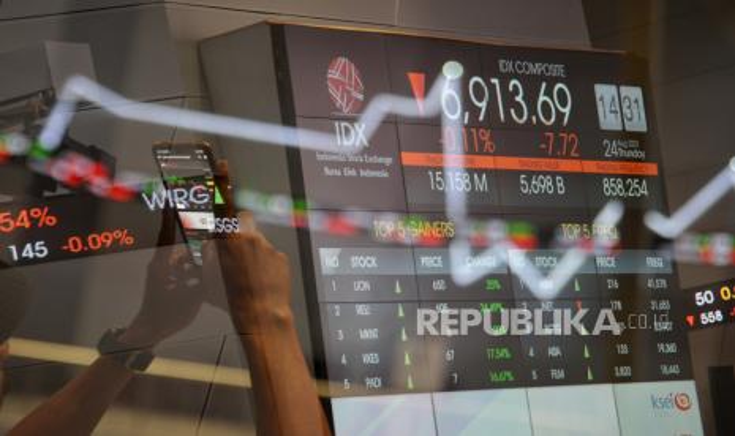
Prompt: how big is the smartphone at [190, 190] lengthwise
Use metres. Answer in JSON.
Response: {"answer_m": 0.15}

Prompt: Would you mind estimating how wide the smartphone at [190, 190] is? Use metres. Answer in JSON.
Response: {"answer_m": 0.06}

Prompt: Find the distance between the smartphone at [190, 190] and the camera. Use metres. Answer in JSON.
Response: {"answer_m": 2.50}

